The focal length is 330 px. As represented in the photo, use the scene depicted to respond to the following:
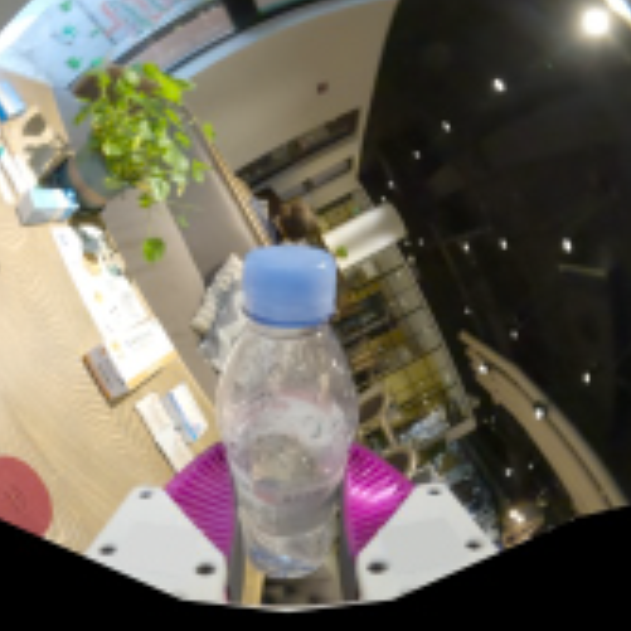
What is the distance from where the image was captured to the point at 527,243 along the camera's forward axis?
2802 millimetres

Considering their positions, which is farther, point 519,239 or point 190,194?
point 519,239

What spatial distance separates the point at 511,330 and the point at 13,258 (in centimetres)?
483.7

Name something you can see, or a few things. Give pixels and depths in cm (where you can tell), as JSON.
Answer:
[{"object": "book", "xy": [134, 360], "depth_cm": 41.0}, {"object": "green potted plant", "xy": [141, 130], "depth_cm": 41.1}, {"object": "clear plastic water bottle", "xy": [285, 421]}, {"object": "round dark red coaster", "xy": [17, 493]}, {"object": "light blue cap", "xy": [292, 281]}]

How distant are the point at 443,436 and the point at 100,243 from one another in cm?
655.9

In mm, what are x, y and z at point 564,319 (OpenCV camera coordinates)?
(2616, 48, 2680)

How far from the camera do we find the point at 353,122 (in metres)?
3.877

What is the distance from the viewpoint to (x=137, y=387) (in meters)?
0.459

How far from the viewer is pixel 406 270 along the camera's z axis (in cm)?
578.7

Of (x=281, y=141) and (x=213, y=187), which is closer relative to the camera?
(x=213, y=187)

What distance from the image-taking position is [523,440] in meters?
4.188

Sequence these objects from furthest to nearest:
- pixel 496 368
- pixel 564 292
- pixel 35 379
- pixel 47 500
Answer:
pixel 496 368, pixel 564 292, pixel 35 379, pixel 47 500

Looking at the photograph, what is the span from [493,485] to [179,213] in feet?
19.711

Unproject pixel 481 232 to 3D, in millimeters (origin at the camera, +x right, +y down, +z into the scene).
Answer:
(2020, -984, 3527)

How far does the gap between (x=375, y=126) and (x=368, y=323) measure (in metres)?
3.386

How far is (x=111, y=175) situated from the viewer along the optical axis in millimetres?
437

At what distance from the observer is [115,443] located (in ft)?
1.169

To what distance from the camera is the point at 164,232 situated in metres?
1.246
